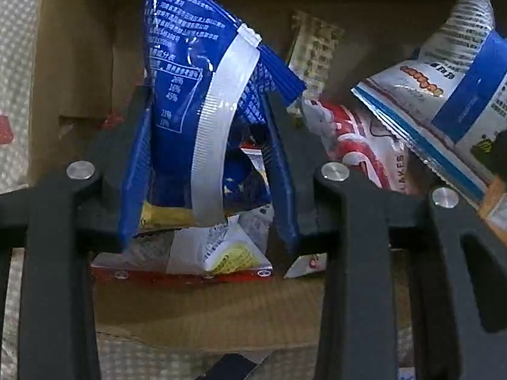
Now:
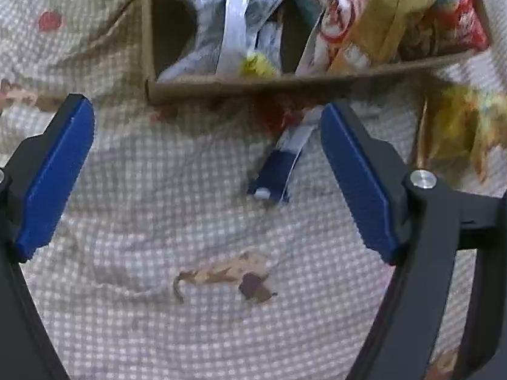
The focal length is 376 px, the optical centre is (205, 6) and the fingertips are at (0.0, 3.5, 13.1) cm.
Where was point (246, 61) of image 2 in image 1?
[207, 269]
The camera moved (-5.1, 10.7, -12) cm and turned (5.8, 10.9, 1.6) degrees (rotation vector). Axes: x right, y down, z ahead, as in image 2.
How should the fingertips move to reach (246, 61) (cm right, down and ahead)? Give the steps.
Same point in image 1: (207, 269)
Lens distortion: too large to triangulate
Depth ≈ 25.6 cm
Right of the camera = (x − centre x) × depth ÷ focal length = (246 − 205) × 25.6 ÷ 376 = 2.8 cm
Down from the camera = (y − centre y) × depth ÷ focal length = (61 − 6) × 25.6 ÷ 376 = 3.7 cm
Offset = (right, down, depth) − fingertips = (2.8, 3.7, 25.6) − (0.0, 3.5, 13.1) = (2.8, 0.2, 12.5) cm
Between the fingers? no
